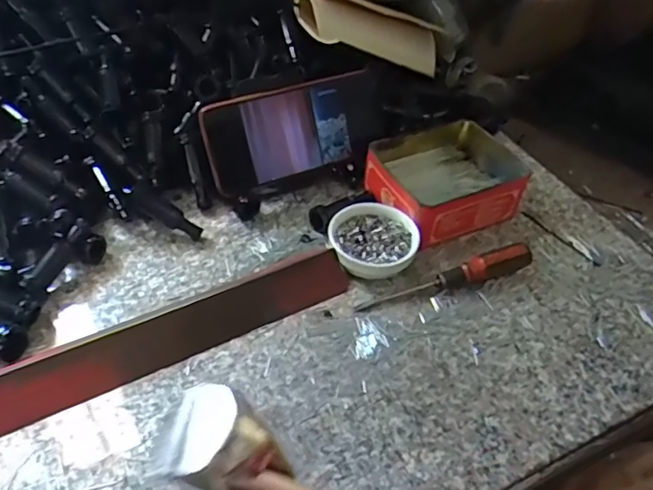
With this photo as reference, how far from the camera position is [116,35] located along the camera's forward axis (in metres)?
0.510

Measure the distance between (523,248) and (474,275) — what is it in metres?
0.051

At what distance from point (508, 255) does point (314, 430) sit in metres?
0.215

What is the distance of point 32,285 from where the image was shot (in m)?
0.394

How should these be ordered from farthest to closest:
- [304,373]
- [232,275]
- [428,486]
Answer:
[232,275]
[304,373]
[428,486]

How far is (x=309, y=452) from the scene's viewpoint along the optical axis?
340 mm

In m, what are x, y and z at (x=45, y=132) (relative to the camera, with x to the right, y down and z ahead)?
(-0.243, -0.097, 0.467)

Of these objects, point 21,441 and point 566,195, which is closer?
point 21,441

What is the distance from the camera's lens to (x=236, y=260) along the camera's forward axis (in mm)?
452

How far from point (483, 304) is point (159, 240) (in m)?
0.276

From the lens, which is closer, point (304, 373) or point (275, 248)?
point (304, 373)

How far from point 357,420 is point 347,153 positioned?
25.7cm

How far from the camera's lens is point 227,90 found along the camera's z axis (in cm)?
50.8

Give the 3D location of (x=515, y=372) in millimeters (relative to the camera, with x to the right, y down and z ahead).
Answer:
(137, 93, 391)

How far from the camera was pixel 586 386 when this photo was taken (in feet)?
1.267

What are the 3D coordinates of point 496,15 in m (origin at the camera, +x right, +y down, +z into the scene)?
(0.207, -0.280, 0.660)

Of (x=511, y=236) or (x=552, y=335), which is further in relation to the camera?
(x=511, y=236)

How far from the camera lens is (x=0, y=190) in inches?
16.81

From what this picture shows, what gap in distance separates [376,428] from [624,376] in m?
0.191

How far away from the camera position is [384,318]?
41.6cm

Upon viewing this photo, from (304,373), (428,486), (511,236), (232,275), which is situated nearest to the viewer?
(428,486)

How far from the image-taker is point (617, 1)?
753mm

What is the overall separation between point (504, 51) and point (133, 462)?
72.8cm
